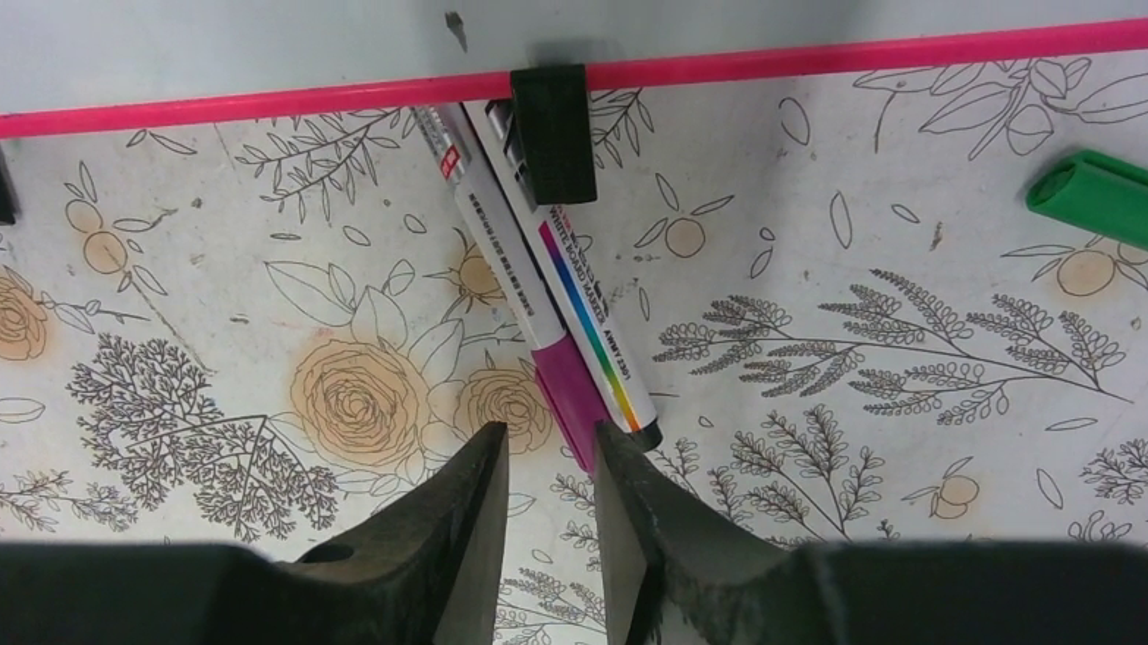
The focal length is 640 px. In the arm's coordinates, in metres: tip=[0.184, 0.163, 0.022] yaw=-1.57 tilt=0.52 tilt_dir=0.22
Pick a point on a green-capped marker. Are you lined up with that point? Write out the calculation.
Green-capped marker: pixel (1106, 197)
Where the gripper would land: (556, 413)
Gap right in the picture ≈ 0.112 m
Gap up in the picture ≈ 0.055 m
Picture right, in the arm's axes = (cos(yaw), sin(yaw)) = (cos(-1.57), sin(-1.57)) = (0.001, -1.000)
Picture up, in the arm's axes = (-sin(yaw), cos(yaw)) = (1.000, 0.001)
Move = gap right × picture right + gap up × picture up = 0.112 × (0.001, -1.000) + 0.055 × (1.000, 0.001) = (0.055, -0.112) m
Goal = tip + move = (0.184, 0.163) + (0.055, -0.112) = (0.239, 0.051) m
Distance to move = √(0.055² + (-0.112)²) = 0.125 m
Lined up (within 0.02 m)? 0.125 ≥ 0.02, so no
